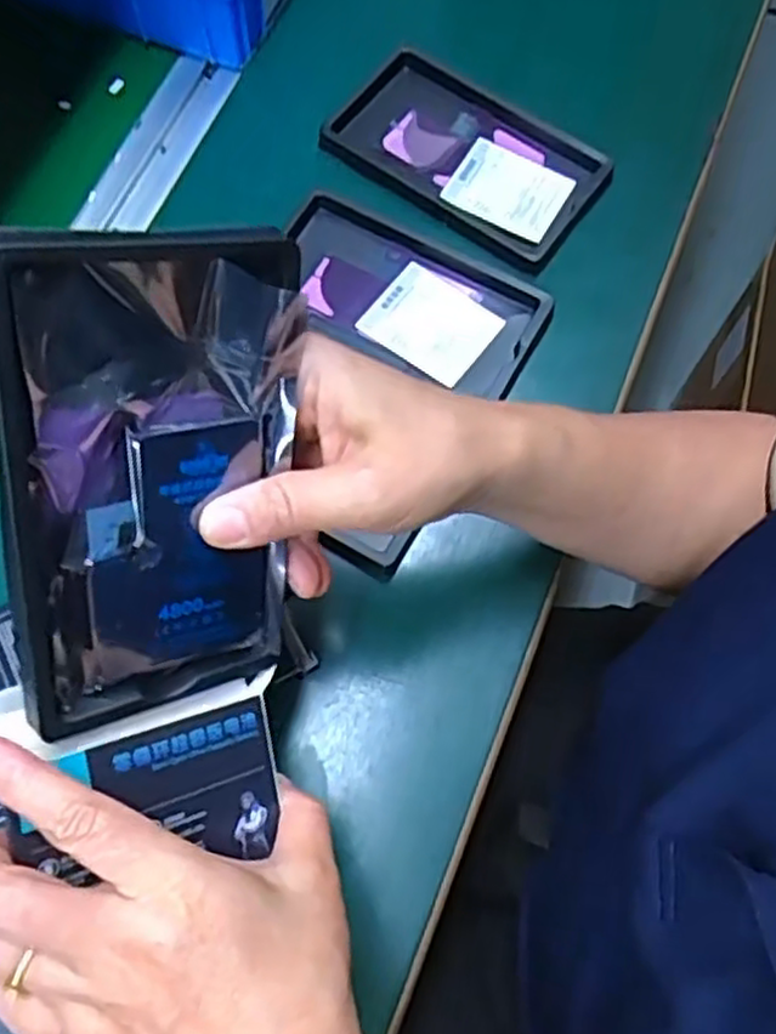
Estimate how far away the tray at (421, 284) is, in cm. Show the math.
Edges: (288, 229), (538, 341)
Actual span ≈ 15.9 cm
Apparent span = sqrt((538 - 288)^2 + (341 - 229)^2) = 274 px
Focal length ≈ 860 px
Depth = focal length * actual span / apparent span = 860 * 15.9 / 274 = 49.9 cm
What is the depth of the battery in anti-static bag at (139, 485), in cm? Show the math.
Edges: (156, 258), (156, 706)
Actual span ≈ 14.6 cm
Apparent span = 706 - 258 = 448 px
Depth = focal length * actual span / apparent span = 860 * 14.6 / 448 = 28.0 cm
